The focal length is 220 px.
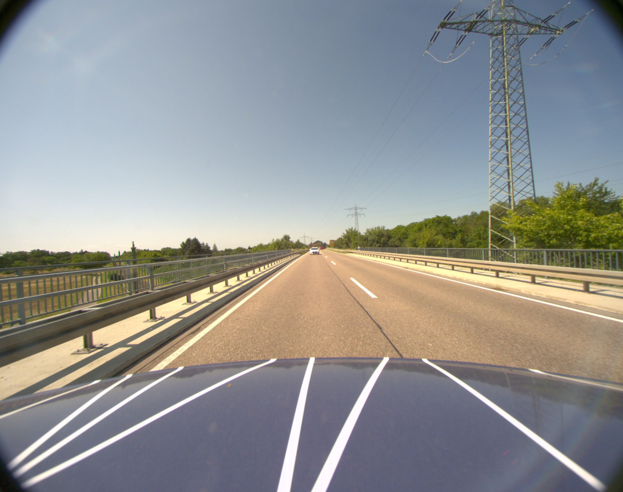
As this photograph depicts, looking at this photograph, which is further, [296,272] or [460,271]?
[296,272]

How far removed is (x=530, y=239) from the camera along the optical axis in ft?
38.8

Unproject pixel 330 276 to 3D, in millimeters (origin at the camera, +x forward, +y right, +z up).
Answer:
(11189, 907, -1452)

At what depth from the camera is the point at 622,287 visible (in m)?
4.61

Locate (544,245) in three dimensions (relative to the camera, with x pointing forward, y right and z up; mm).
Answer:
(11430, 12094, 133)

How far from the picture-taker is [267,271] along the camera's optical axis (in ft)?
48.1

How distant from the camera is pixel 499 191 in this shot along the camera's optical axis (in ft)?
82.0

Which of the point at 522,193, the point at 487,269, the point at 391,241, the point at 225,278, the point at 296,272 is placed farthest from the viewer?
the point at 391,241

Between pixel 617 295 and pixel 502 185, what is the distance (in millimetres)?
27368

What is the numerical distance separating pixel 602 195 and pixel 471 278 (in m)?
37.5

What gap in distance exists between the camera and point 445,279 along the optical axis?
9.52 m

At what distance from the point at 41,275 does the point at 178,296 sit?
3.06 m

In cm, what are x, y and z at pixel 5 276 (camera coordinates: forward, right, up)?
(434, -609, -56)

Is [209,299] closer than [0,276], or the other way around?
[0,276]

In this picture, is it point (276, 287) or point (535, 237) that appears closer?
point (276, 287)

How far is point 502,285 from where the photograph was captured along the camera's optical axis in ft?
24.5

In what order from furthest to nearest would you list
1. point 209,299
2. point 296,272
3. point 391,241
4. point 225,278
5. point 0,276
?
point 391,241
point 296,272
point 225,278
point 209,299
point 0,276

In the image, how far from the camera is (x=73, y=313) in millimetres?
5501

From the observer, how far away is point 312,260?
24132 millimetres

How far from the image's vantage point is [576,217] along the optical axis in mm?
9418

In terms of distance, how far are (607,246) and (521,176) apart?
878 inches

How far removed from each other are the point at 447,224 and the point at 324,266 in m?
65.7

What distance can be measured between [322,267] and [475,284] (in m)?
9.61
